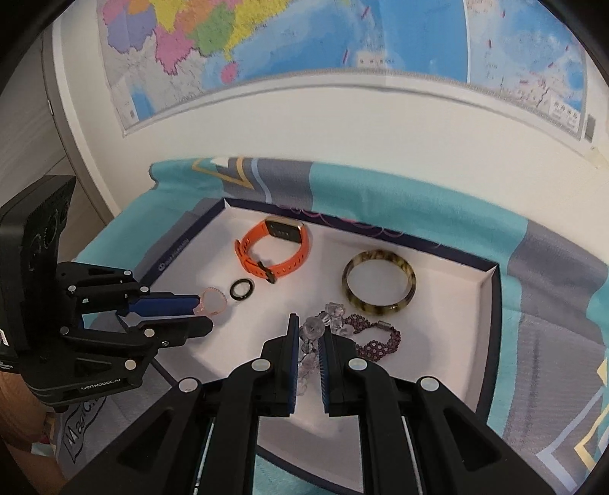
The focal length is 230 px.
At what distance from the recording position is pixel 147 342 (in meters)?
0.109

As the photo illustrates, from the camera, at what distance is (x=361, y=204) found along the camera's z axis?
0.250 meters

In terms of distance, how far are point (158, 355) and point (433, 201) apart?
0.300m

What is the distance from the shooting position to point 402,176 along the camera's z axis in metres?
0.222

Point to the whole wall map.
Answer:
(305, 42)

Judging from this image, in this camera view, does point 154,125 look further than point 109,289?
Yes

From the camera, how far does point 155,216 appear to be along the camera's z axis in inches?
13.08

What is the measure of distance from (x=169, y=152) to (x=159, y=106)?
11.3 cm

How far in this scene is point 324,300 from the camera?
0.604ft

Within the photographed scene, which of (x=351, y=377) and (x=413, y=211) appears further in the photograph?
(x=413, y=211)

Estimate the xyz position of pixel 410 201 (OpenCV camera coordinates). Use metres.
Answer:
(0.106, -0.062, 0.217)

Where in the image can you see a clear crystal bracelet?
(313, 328)

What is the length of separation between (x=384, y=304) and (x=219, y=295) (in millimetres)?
139

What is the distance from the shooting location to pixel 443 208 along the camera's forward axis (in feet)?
0.659

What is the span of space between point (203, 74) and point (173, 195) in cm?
22.9

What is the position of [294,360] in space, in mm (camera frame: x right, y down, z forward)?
(-5, 38, 85)

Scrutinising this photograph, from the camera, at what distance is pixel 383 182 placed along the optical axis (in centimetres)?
22.6

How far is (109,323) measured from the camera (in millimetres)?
195

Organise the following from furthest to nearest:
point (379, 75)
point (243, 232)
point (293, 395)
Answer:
1. point (243, 232)
2. point (379, 75)
3. point (293, 395)
